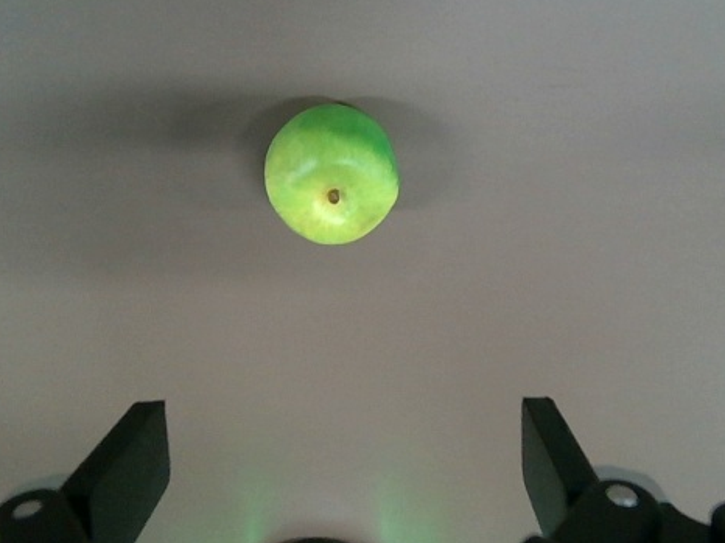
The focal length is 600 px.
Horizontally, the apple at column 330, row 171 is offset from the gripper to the left.
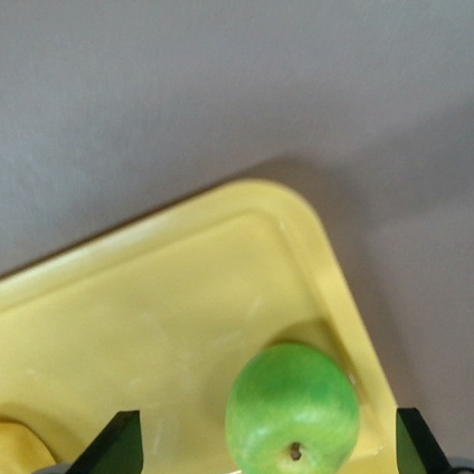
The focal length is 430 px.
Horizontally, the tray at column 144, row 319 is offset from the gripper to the left.
